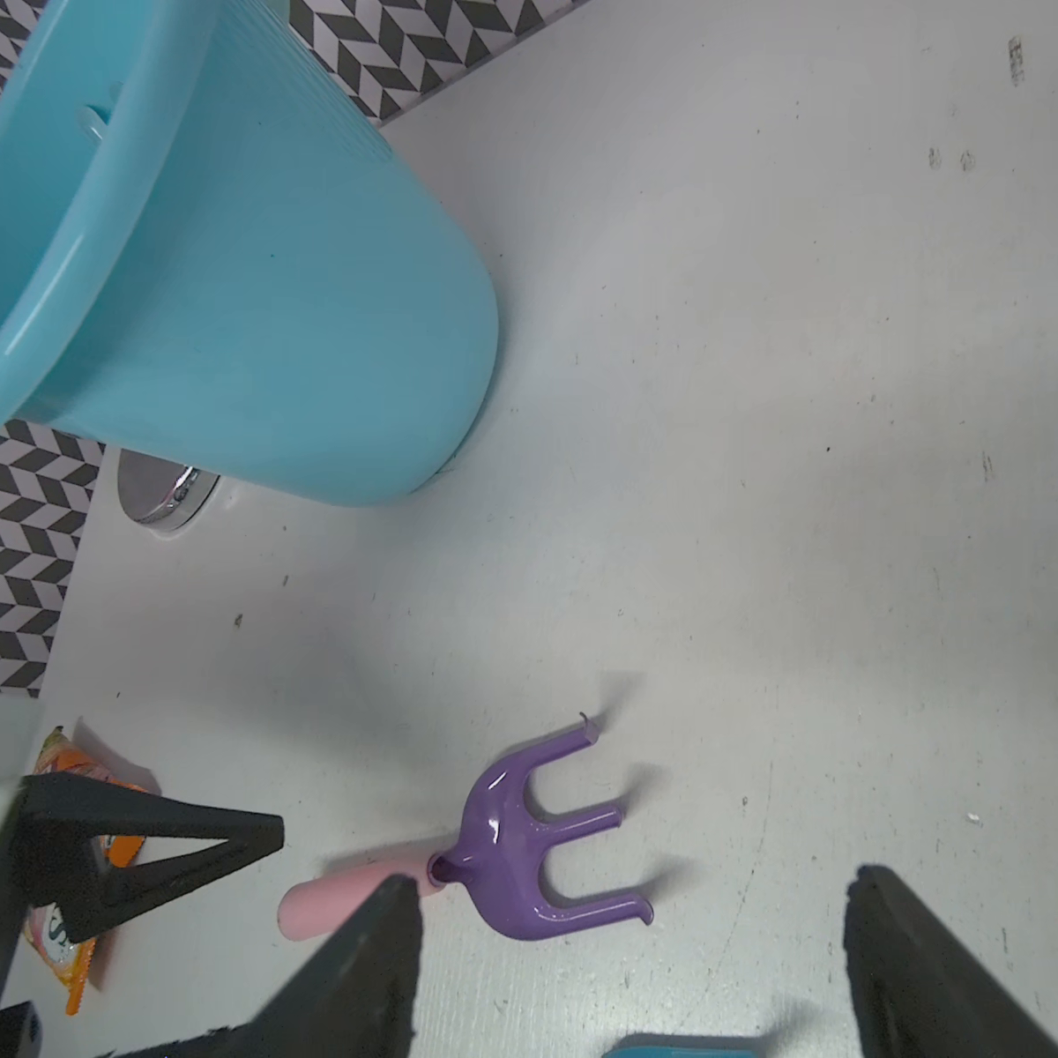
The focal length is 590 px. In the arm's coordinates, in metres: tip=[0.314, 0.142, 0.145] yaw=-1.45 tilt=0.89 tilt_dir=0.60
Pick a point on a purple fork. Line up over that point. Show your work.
Purple fork: at (497, 853)
Going straight down, the gripper lands at: (799, 815)
Offset right in the picture ≈ -0.127 m
Offset up in the picture ≈ -0.022 m
Picture right, in the arm's axes = (cos(yaw), sin(yaw)) = (cos(-1.45), sin(-1.45)) = (0.121, -0.993)
Picture up, in the arm's axes = (-sin(yaw), cos(yaw)) = (0.993, 0.121)
Move = offset right × picture right + offset up × picture up = -0.127 × (0.121, -0.993) + (-0.022) × (0.993, 0.121) = (-0.037, 0.123) m
Goal = tip + move = (0.314, 0.142) + (-0.037, 0.123) = (0.277, 0.265) m
Length of the move = √((-0.037)² + 0.123²) = 0.128 m
Lined up before the move (within 0.02 m)? 0.128 ≥ 0.02, so no
